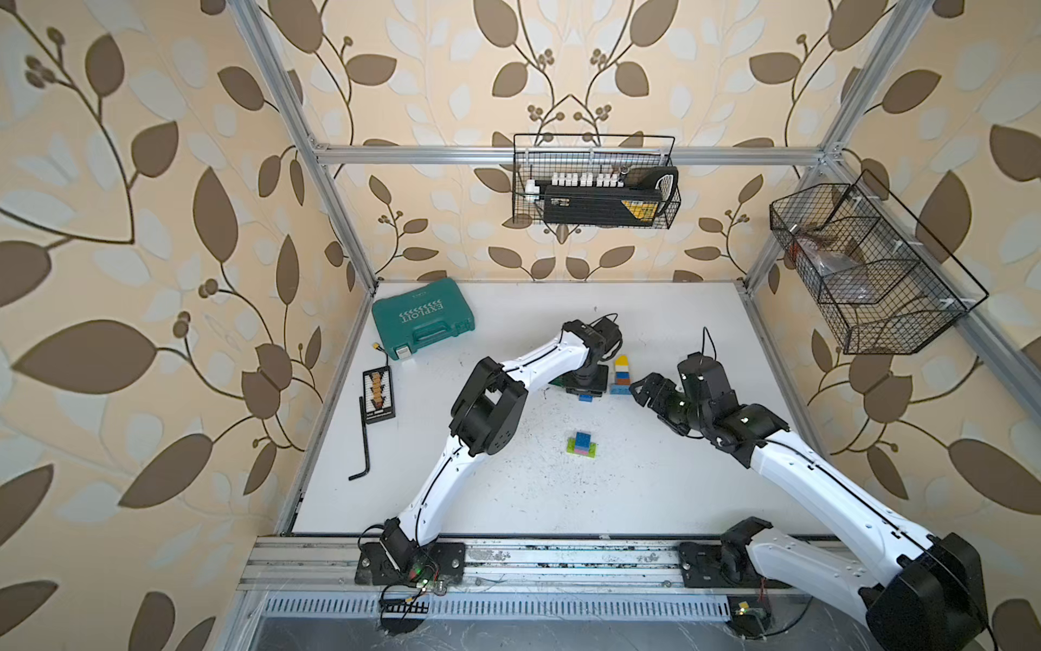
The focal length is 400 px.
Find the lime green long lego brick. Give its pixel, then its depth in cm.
(592, 453), 89.4 cm
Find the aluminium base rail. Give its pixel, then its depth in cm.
(577, 578), 74.4 cm
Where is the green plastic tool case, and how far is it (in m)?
(411, 322), 1.073 m
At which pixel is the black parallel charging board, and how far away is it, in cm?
(381, 395), 97.0 cm
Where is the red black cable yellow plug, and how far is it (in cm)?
(387, 364), 103.6 cm
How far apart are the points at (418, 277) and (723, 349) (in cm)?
92.0
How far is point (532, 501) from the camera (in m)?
0.835
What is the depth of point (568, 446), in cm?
90.0
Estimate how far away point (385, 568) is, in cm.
69.5
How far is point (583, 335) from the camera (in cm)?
73.9
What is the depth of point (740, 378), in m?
1.017
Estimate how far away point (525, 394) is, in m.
0.585
